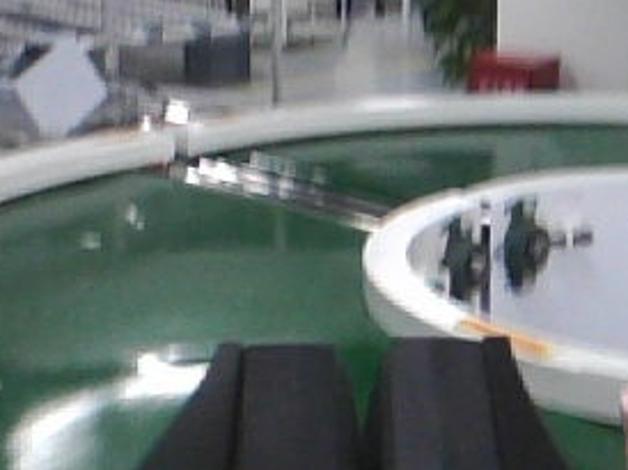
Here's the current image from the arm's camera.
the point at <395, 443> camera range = 101 millimetres
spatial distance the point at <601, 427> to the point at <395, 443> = 677 millimetres
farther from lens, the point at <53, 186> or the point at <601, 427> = the point at <53, 186>
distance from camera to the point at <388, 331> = 889 millimetres
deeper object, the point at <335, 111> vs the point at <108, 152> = the point at <335, 111>
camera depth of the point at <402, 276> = 921 millimetres
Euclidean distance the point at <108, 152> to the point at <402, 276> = 607 millimetres
